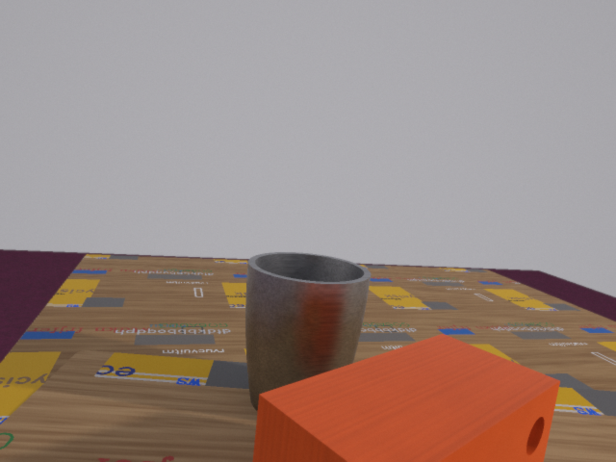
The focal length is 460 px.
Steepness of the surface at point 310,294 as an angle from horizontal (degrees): 89
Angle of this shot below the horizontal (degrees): 9
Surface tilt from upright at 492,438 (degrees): 0
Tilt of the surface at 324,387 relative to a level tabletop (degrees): 0
